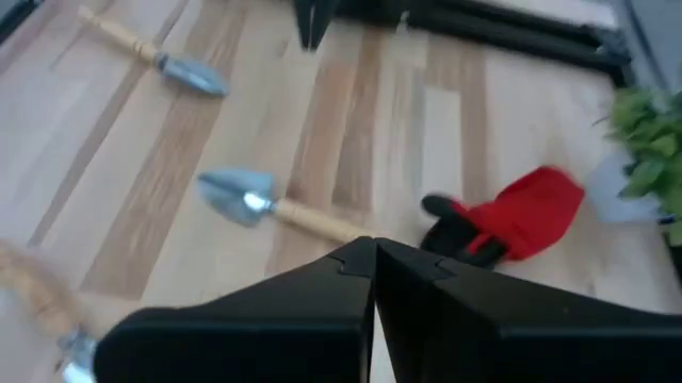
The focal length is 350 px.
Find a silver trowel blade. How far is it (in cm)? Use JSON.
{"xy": [185, 69], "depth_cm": 36.4}
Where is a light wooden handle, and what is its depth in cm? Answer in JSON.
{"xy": [22, 278], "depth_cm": 24.1}
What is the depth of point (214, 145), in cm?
33.9
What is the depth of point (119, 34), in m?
0.36
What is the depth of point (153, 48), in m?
0.36
